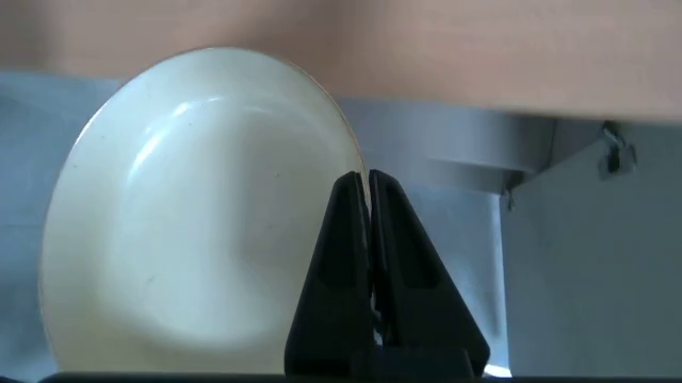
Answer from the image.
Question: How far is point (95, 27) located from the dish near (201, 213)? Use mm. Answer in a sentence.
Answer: The actual distance between point (95, 27) and the dish near (201, 213) is close to 238 millimeters.

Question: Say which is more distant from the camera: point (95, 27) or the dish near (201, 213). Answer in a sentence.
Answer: Between point (95, 27) and the dish near (201, 213), the one lying at greater depth is point (95, 27).

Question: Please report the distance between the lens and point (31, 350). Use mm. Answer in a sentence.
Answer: Seen from the camera, point (31, 350) lies at a depth of 638 millimeters.

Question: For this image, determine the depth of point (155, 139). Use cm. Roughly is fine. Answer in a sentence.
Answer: The camera sees point (155, 139) at a depth of 17 centimeters.

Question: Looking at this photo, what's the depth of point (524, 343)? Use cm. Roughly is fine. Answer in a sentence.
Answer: The distance from the camera to point (524, 343) is 59 centimeters.

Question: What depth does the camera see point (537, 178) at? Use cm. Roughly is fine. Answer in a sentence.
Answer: In this image, the depth of point (537, 178) is roughly 50 centimeters.

